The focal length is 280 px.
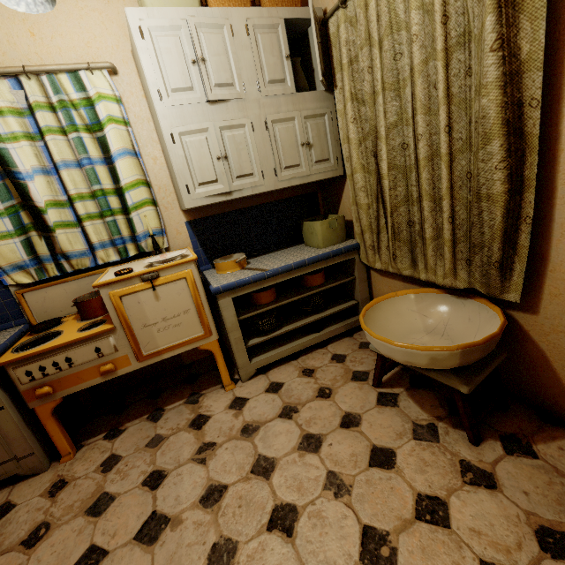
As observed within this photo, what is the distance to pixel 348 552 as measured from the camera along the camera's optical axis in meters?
1.09

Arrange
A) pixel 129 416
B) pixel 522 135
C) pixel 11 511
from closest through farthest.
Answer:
pixel 522 135, pixel 11 511, pixel 129 416

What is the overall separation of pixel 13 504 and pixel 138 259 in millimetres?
1619

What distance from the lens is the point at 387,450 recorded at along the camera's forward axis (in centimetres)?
145

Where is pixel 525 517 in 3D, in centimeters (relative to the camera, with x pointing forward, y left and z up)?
(108, -93, -90)

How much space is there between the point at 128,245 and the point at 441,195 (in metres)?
2.17

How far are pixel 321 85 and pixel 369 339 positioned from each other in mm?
1921

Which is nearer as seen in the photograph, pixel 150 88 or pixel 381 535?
pixel 381 535

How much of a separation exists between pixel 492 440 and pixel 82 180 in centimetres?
295

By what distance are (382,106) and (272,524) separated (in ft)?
7.28

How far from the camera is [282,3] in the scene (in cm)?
198

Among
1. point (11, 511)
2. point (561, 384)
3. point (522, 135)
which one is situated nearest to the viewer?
point (522, 135)

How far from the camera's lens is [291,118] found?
205cm

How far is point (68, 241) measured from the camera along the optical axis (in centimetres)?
202

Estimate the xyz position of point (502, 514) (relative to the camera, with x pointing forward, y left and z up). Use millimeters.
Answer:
(1104, -860, -905)

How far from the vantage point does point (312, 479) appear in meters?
1.38

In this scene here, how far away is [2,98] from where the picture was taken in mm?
1741

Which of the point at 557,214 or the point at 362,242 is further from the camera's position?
the point at 362,242

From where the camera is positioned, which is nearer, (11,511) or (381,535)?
(381,535)

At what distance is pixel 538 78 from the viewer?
104 cm

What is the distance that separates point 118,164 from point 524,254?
8.09 ft

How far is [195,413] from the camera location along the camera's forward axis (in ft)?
6.55

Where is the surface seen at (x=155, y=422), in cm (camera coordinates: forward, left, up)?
(200, 89, -99)
